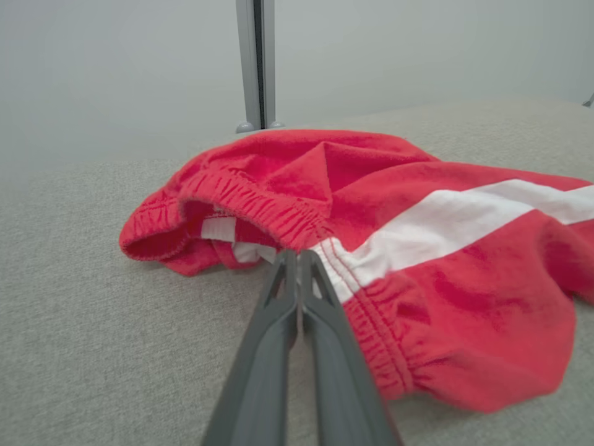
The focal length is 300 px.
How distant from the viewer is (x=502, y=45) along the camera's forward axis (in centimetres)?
72.3

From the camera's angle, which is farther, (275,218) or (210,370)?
(210,370)

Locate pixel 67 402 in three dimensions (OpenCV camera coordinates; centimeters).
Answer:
(-10.5, 8.2, 13.3)

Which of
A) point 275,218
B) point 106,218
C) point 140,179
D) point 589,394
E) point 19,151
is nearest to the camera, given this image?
point 275,218

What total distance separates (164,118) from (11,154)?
274 mm

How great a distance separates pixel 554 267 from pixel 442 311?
0.079m

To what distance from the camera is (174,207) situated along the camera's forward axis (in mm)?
157

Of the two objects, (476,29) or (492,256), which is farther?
(476,29)

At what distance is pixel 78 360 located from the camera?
0.146 meters

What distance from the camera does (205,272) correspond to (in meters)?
0.189

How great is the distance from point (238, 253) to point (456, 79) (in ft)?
2.667

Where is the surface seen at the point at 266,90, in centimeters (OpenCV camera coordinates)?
(-6.1, -26.9, 62.7)

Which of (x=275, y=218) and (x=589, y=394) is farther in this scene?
(x=589, y=394)

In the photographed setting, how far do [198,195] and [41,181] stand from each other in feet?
0.797

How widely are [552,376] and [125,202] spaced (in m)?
0.296

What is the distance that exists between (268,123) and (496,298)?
24.02 inches

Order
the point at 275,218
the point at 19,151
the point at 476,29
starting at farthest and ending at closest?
the point at 476,29
the point at 19,151
the point at 275,218

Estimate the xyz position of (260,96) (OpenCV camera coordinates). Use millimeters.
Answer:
(-75, -264, 650)

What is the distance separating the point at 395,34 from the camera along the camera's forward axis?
2.074 ft

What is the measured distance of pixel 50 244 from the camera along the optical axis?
20.8 cm

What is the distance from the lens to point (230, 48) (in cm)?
56.5

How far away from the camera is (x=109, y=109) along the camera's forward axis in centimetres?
55.5

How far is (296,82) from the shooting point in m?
0.633
